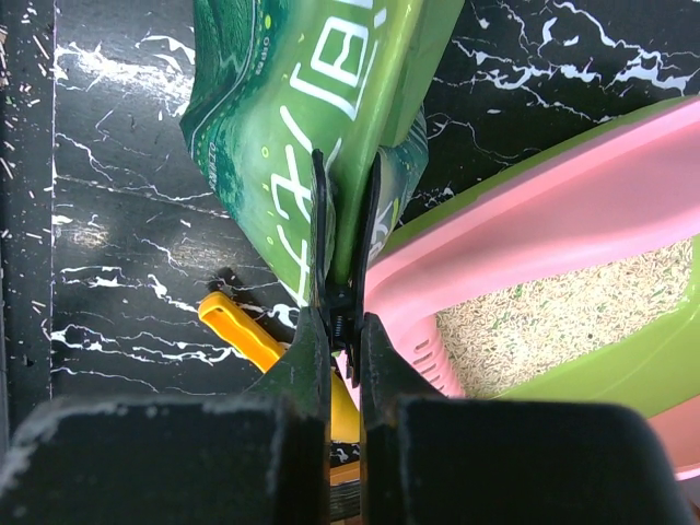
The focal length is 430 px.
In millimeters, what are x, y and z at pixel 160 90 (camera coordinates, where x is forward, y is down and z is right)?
(278, -116, -127)

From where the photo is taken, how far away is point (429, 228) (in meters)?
0.267

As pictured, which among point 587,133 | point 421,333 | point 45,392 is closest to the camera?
point 421,333

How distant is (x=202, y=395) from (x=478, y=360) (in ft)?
0.855

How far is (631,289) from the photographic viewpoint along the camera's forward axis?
405 mm

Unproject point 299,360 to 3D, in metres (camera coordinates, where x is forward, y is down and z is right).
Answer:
(0.098, 0.021, -0.013)

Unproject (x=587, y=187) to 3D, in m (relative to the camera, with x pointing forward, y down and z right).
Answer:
(0.248, -0.046, 0.136)

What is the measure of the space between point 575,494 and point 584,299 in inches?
16.44

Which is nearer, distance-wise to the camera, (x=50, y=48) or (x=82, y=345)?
(x=50, y=48)

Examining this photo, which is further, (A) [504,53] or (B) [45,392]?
(B) [45,392]

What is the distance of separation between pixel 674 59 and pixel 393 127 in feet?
0.996

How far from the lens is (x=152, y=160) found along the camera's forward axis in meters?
0.298

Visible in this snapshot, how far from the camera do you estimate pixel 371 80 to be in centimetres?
10.8

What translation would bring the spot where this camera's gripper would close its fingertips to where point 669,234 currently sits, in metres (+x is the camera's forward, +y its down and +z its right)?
(0.064, -0.036, 0.161)

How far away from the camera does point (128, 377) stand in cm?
37.7

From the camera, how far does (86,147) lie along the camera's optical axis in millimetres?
287

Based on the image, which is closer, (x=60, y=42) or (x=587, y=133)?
(x=60, y=42)

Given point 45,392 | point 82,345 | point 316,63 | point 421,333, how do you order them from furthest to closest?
point 45,392
point 82,345
point 421,333
point 316,63

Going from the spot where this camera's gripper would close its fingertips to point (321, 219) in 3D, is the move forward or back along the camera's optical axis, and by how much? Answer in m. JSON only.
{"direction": "back", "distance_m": 0.030}

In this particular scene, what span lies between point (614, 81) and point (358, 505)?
49.5cm

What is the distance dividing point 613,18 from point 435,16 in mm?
240

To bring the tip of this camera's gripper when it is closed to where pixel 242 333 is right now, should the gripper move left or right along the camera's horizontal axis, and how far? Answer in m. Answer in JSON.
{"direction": "left", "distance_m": 0.088}

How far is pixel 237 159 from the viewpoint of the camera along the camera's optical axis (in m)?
0.163

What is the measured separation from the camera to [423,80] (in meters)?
0.157

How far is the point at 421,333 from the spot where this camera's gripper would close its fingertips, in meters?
0.151

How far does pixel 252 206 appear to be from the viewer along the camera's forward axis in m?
0.170

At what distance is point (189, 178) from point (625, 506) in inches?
12.59
